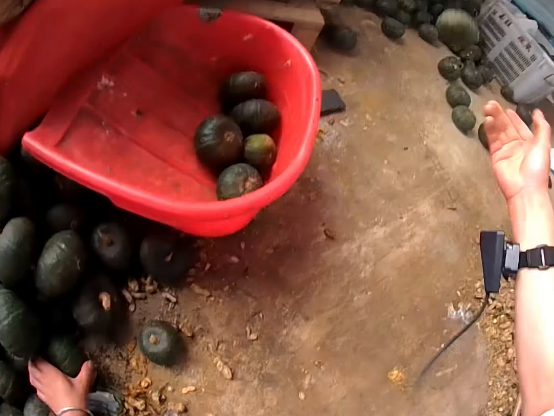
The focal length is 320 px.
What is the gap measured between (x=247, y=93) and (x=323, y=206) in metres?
0.303

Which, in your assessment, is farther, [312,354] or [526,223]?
[312,354]

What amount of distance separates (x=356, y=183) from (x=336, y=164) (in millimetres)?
68

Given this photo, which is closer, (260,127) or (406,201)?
(260,127)

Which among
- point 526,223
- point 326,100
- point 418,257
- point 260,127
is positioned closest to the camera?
point 526,223

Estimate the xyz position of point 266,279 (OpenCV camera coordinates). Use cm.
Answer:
(-2.4, 13.9, 61.1)

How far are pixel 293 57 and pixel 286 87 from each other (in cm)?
6.7

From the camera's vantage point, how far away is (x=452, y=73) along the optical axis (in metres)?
1.050

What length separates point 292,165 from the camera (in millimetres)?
448

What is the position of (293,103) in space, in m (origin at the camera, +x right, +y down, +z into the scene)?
(0.026, -0.212, 0.617)

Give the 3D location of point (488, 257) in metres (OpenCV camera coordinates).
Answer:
(0.223, 0.055, 0.279)

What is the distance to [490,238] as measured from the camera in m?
0.280

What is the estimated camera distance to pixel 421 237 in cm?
73.7

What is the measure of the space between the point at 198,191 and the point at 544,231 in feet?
1.823

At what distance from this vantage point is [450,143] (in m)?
0.921

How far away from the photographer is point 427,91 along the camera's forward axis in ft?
3.306

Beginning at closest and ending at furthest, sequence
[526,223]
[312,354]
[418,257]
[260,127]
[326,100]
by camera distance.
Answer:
[526,223], [312,354], [260,127], [418,257], [326,100]

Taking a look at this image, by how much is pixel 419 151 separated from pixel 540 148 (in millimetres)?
618

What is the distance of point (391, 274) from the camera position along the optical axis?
67.4 cm

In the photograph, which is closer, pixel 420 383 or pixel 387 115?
pixel 420 383

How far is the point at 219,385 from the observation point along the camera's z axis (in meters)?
0.500

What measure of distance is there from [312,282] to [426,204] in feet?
1.305

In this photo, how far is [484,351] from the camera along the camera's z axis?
631mm
